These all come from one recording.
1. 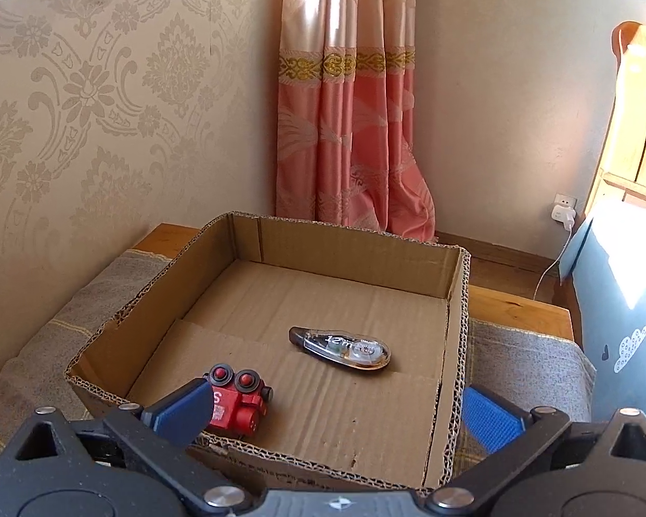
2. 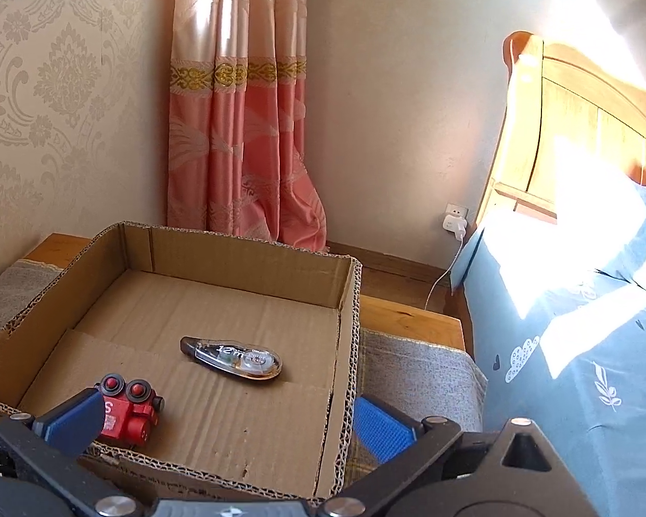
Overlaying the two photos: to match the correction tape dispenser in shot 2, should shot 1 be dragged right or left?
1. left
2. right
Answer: 1. left
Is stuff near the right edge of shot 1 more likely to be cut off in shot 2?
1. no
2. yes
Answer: 1. no
